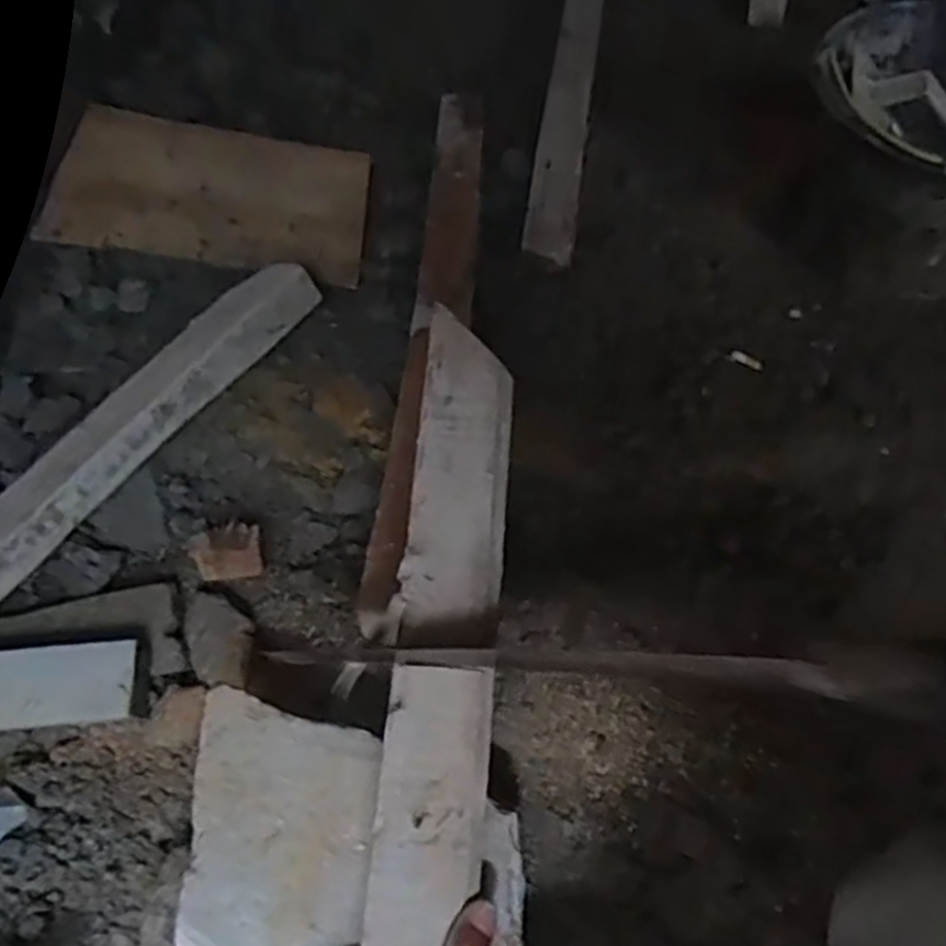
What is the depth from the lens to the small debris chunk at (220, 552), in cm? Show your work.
Edge pixels: (187, 552), (261, 552)
Actual span parallel to the image plane: about 6.1 cm
Span in pixels = 261 - 187 = 74 px
Focal length: about 830 px
Depth = focal length * actual span / span in pixels = 830 * 6.1 / 74 = 68.4 cm
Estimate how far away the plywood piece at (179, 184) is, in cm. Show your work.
Edge pixels: (55, 174), (365, 221)
Actual span parallel to the image plane: about 32.8 cm
Span in pixels = sqrt((365 - 55)^2 + (221 - 174)^2) = 314 px
Depth = focal length * actual span / span in pixels = 830 * 32.8 / 314 = 86.7 cm
